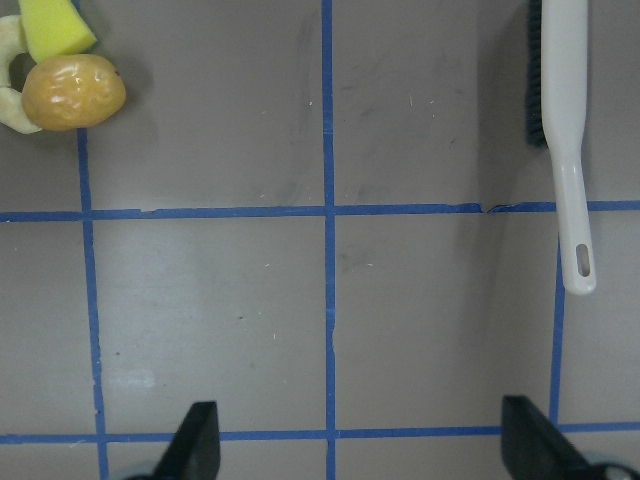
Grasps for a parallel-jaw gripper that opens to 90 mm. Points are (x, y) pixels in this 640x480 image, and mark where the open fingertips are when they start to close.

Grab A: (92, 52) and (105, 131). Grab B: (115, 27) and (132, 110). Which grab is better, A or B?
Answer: A

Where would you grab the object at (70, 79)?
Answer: [[68, 49], [88, 140]]

